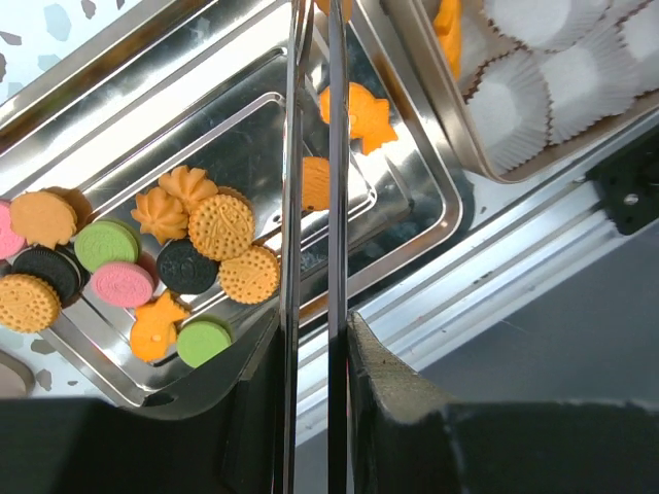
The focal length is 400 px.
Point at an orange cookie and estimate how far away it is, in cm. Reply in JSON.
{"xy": [44, 218], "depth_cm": 28.1}
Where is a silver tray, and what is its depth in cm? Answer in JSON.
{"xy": [198, 93], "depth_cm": 27.8}
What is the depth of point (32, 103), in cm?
26.2
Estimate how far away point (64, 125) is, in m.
0.277
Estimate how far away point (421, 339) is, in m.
0.364
